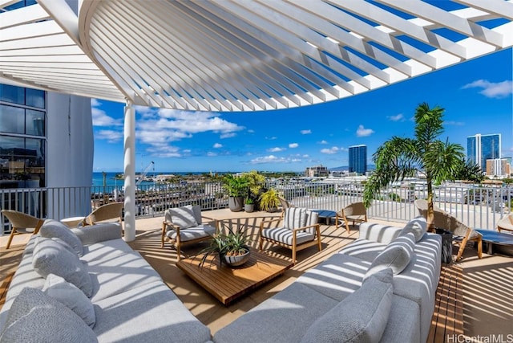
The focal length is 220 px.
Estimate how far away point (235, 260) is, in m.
2.885
